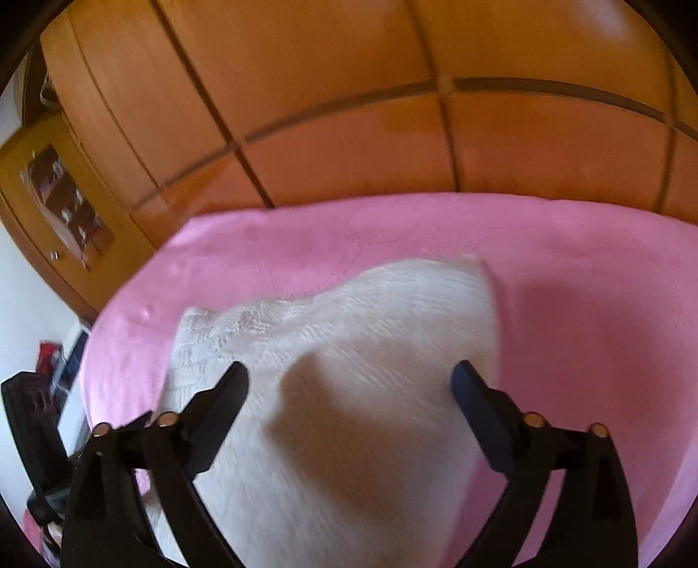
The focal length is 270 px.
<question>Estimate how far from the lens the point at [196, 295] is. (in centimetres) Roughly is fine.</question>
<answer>37</answer>
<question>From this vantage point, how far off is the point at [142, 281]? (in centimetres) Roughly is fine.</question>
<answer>51</answer>
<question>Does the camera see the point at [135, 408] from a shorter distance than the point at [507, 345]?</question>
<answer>no</answer>
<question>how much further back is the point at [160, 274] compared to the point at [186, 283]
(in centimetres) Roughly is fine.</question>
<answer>8</answer>
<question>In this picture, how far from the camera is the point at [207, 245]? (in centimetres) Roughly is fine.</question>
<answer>44</answer>
